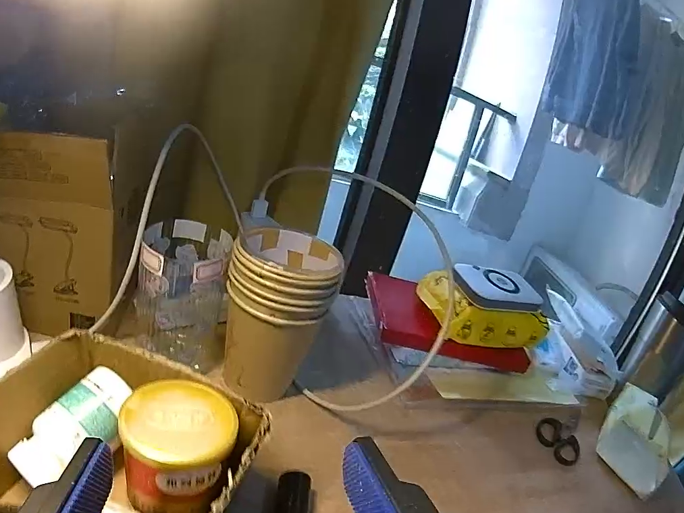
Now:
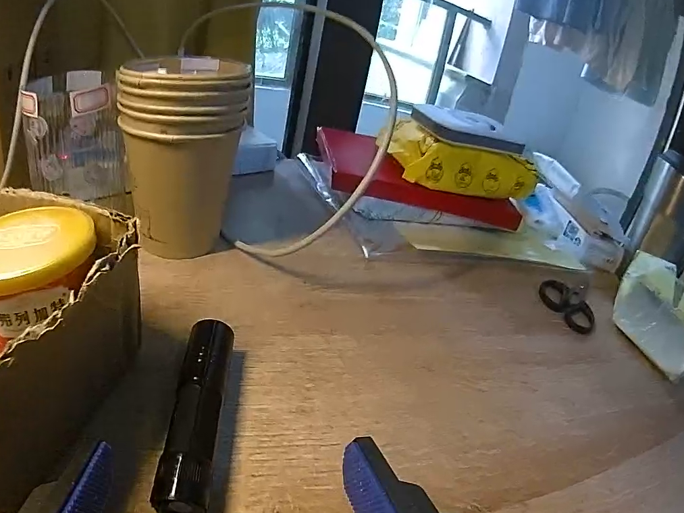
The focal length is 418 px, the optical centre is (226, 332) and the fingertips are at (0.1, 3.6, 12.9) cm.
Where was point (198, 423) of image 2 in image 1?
out of view
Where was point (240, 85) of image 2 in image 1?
[333, 283]
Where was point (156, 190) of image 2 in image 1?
[255, 354]
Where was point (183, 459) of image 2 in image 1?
out of view
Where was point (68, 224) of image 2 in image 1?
[217, 411]
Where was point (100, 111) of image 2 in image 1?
[216, 279]
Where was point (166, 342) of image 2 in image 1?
[256, 480]
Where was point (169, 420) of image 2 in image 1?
out of view
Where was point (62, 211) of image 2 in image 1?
[206, 393]
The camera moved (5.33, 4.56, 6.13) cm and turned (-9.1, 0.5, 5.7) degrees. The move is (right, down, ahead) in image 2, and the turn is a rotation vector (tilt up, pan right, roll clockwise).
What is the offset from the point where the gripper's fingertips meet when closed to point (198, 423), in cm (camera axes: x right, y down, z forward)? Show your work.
Match in image 1: out of view, so can't triangulate
Estimated depth: about 15.0 cm
Right of the camera = (x - centre x) * depth / focal length = (198 - 226) * 15.0 / 418 = -1.0 cm
Down from the camera = (y - centre y) * depth / focal length = (423 - 332) * 15.0 / 418 = 3.3 cm
Offset = (right, down, depth) - fingertips = (-1.0, 3.3, 15.0) - (0.1, 3.6, 12.9) = (-1.1, -0.3, 2.1) cm
Would the fingertips close on that exact spot? no
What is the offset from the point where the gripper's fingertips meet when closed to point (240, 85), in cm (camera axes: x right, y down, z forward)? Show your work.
Match in image 1: (333, 283)
Lens distortion: too large to triangulate
Estimated depth: about 18.0 cm
Right of the camera: about 0.7 cm
Down from the camera: about -12.2 cm
Offset = (right, down, depth) - fingertips = (0.7, -12.2, 18.0) - (0.1, 3.6, 12.9) = (0.6, -15.8, 5.1) cm
Would the fingertips close on that exact spot? no
